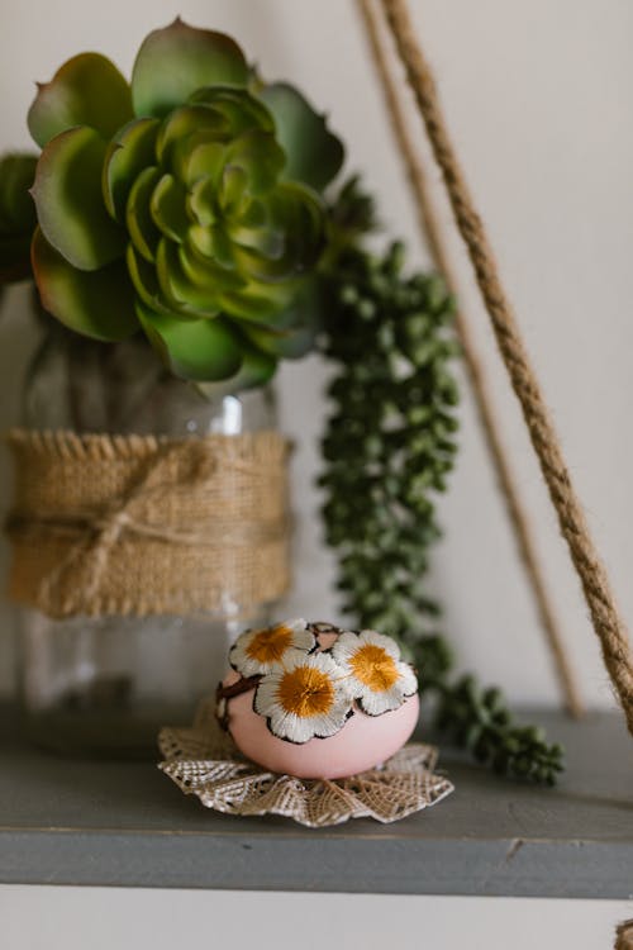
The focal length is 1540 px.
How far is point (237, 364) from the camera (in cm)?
50.9
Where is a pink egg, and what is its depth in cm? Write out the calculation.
Location: (322, 751)
Edges: (231, 734), (405, 741)
Size in pixels = sqrt((405 - 231)^2 + (741 - 734)^2) = 174 px
True size ≈ 5.2 cm
Distance = focal length * true size / size in pixels = 1540 * 5.2 / 174 = 46.0 cm
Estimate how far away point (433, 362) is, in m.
0.532
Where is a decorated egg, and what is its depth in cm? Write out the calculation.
Location: (317, 698)
Edges: (218, 690), (418, 706)
Size in pixels = sqrt((418 - 218)^2 + (706 - 690)^2) = 201 px
True size ≈ 5.9 cm
Distance = focal length * true size / size in pixels = 1540 * 5.9 / 201 = 45.2 cm
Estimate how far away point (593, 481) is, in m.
0.591
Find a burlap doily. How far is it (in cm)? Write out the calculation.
Location: (290, 793)
Edges: (161, 763), (450, 793)
Size in pixels = sqrt((450 - 161)^2 + (793 - 763)^2) = 291 px
True size ≈ 8.7 cm
Distance = focal length * true size / size in pixels = 1540 * 8.7 / 291 = 46.0 cm
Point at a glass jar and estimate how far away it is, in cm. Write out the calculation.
Location: (119, 650)
Edges: (119, 756), (134, 342)
Size in pixels = sqrt((134 - 119)^2 + (756 - 342)^2) = 414 px
True size ≈ 14.5 cm
Distance = focal length * true size / size in pixels = 1540 * 14.5 / 414 = 53.9 cm
